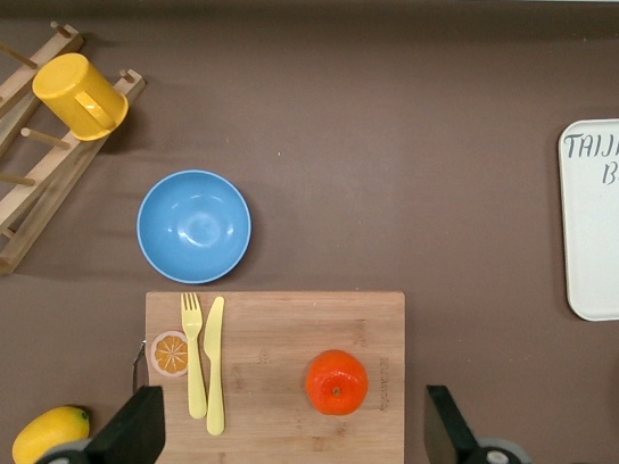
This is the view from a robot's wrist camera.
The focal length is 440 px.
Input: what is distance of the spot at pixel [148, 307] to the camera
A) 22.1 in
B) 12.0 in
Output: A
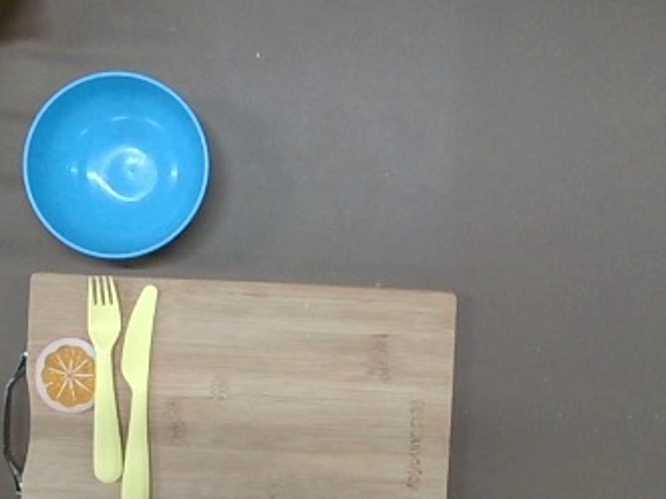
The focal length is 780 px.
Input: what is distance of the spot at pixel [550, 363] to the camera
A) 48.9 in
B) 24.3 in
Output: B
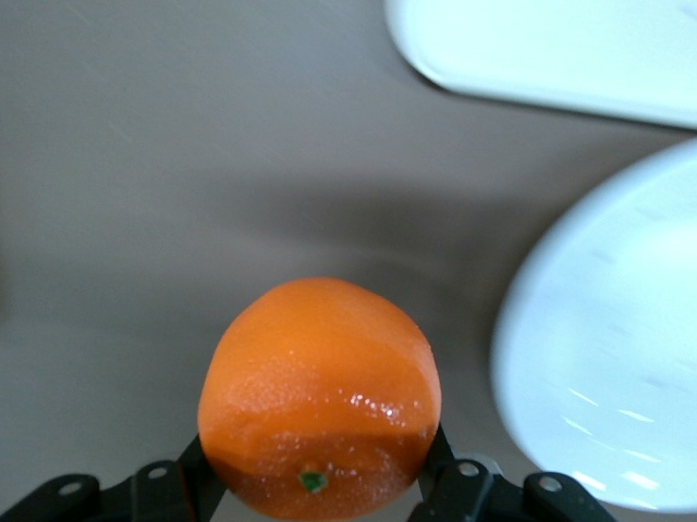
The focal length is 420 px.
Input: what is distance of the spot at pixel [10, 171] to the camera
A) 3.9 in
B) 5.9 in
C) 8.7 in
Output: C
